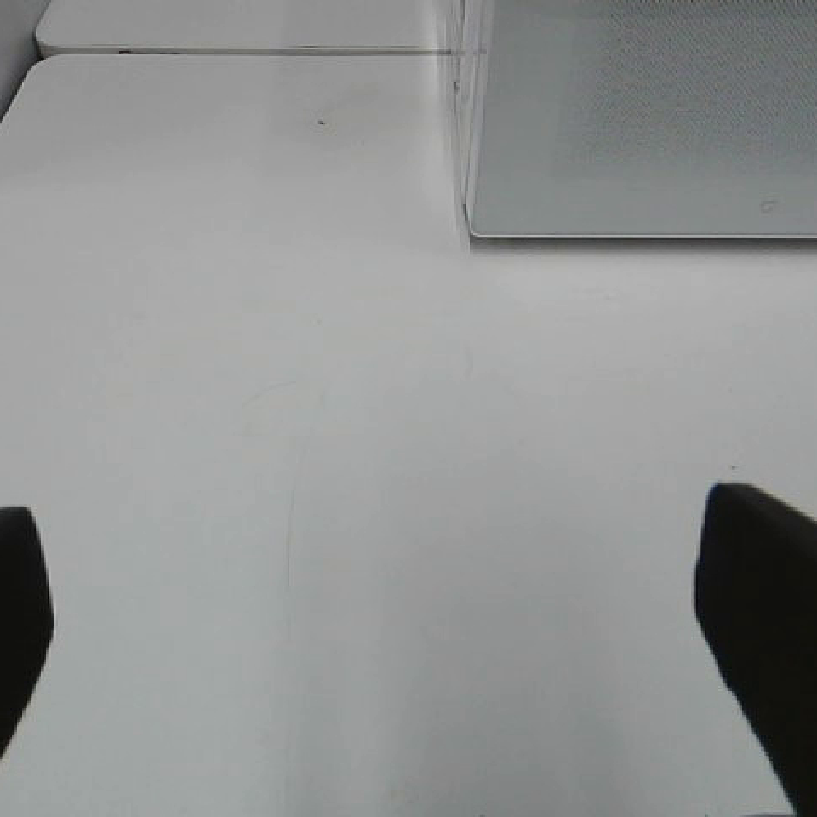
Getting the fingertips onto the white microwave at column 702, row 119 requires moving 183 mm to the right, 37 mm up and 374 mm forward.
